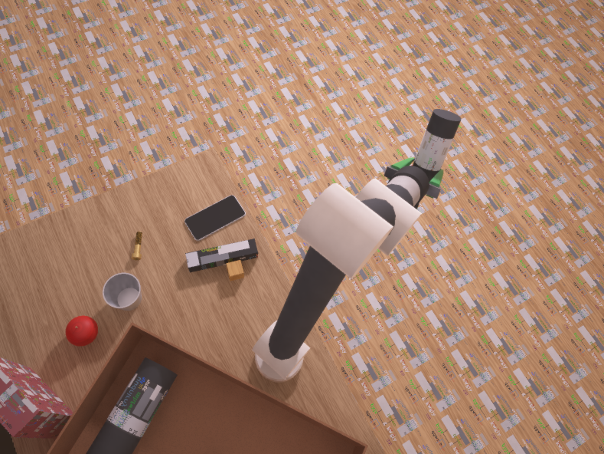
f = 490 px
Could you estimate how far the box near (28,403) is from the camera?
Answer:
roughly 95 centimetres
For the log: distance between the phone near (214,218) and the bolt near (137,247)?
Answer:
roughly 22 centimetres
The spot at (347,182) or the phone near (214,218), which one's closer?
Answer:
the phone near (214,218)
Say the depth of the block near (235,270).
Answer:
roughly 129 centimetres
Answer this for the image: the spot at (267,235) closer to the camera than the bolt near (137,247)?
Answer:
nope
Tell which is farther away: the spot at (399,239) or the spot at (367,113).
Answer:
the spot at (367,113)
